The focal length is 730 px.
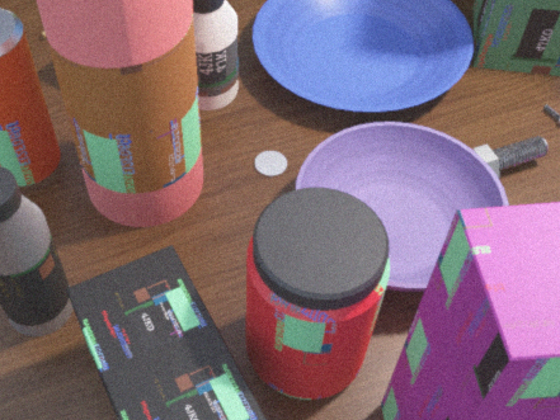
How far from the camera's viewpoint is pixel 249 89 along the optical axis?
0.605 metres

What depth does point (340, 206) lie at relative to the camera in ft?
1.264

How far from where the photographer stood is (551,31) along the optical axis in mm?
589

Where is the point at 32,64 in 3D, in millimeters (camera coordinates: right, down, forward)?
(-165, -98, 470)

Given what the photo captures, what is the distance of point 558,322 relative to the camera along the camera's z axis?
26.8cm

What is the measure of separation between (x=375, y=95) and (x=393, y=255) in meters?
0.148

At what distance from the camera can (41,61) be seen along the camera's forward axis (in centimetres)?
61.8

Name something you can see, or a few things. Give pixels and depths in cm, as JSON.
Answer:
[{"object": "coin", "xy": [271, 164], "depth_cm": 55.7}, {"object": "bottle", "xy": [213, 42], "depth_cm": 53.4}, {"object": "box", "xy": [170, 380], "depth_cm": 37.9}]

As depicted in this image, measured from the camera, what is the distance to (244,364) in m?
0.463

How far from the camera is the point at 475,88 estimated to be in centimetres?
61.4

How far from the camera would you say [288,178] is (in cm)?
55.2

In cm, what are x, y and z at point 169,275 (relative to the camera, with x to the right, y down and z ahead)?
(-6.3, 3.8, 41.5)
